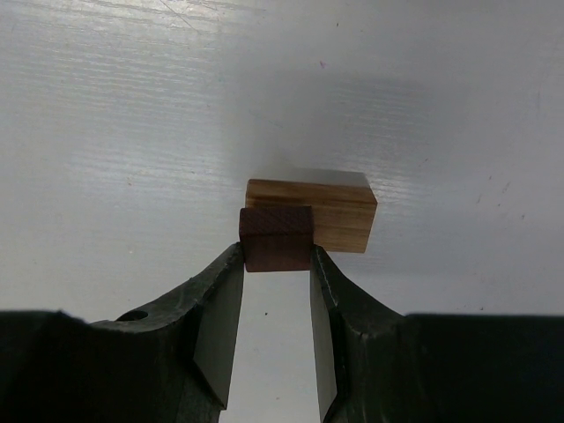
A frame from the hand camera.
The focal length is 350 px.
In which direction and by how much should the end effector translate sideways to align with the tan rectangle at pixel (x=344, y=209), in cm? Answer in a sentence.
The arm's lateral step to align the jaws with the tan rectangle at pixel (x=344, y=209) is 3.0 centimeters to the right.
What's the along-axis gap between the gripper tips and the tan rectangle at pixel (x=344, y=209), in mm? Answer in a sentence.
The tan rectangle at pixel (x=344, y=209) lies ahead of the gripper tips, along the gripper axis, by 20 millimeters.
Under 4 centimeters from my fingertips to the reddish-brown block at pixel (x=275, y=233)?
Yep
